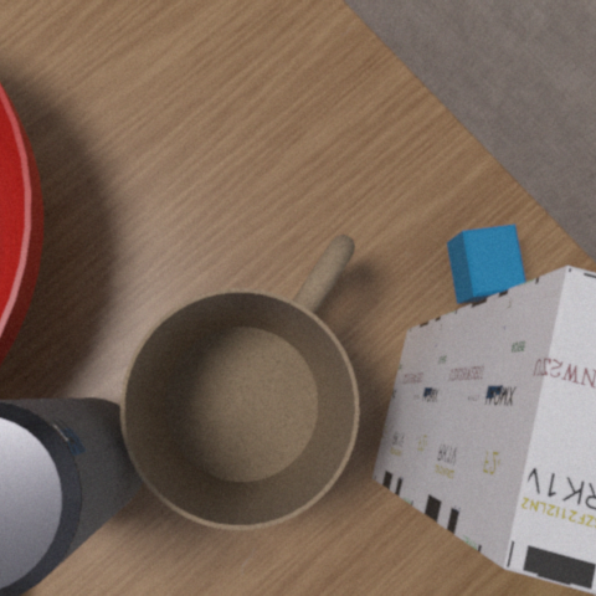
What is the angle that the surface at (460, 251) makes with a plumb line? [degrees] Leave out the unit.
1
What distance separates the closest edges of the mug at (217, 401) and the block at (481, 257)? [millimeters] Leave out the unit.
52
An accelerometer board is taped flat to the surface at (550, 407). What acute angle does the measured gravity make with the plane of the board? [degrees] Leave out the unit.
90
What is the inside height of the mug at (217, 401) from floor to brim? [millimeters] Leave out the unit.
72
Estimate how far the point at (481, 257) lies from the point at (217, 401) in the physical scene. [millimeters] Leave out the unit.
132
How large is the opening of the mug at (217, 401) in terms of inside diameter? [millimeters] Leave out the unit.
81
